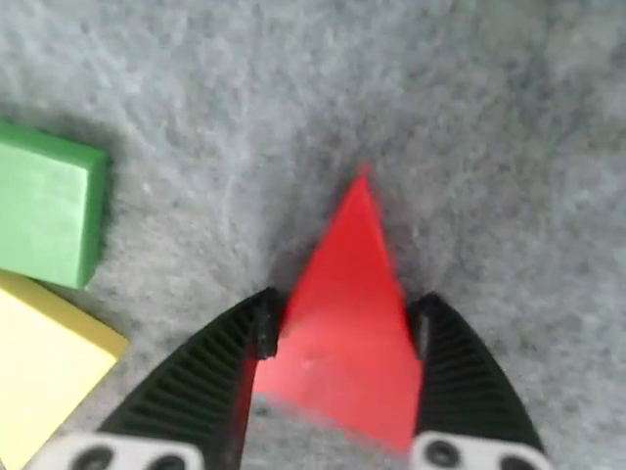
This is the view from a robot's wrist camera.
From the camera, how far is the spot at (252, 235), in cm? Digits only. 10.9
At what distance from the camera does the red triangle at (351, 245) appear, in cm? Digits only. 10.4
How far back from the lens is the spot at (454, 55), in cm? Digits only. 8.8
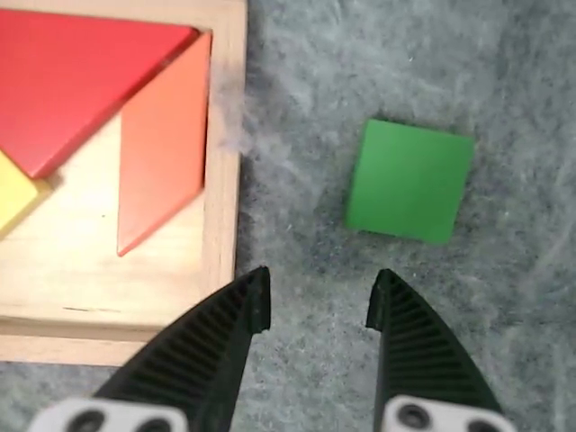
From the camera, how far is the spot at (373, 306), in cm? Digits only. 11.7
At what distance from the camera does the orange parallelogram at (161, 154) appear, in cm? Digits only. 13.9
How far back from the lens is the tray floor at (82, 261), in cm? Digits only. 15.0
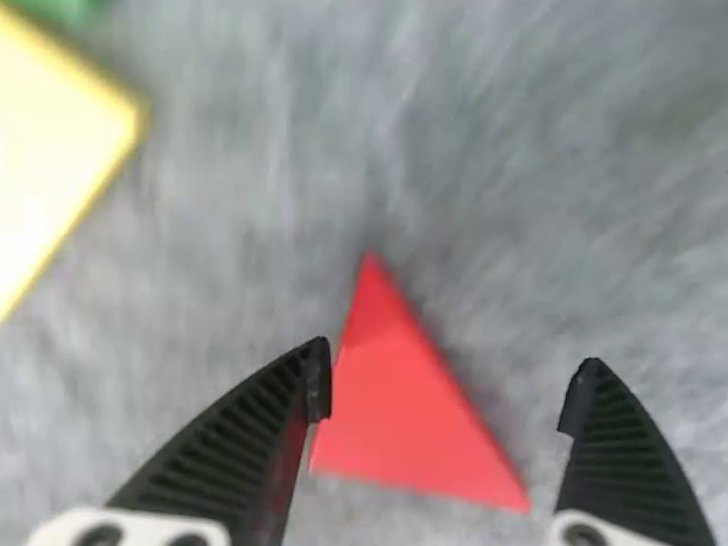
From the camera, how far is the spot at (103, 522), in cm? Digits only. 7.2
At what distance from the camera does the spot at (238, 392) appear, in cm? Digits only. 10.3
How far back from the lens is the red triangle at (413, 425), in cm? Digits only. 15.3
